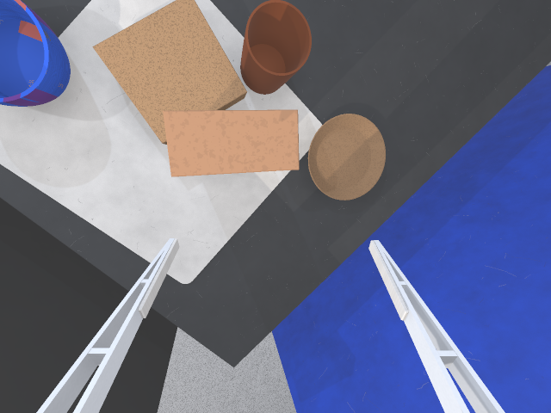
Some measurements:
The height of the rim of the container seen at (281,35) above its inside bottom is 98 mm.
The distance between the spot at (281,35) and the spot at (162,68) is 162 mm.
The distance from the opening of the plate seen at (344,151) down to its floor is 13 mm.
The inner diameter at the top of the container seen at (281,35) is 71 mm.
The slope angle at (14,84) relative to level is 0°.
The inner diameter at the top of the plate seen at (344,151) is 140 mm.
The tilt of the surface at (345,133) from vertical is 90°.
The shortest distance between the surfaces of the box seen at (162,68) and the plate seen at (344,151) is 122 mm.
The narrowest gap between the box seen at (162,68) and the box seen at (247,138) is 5 mm.
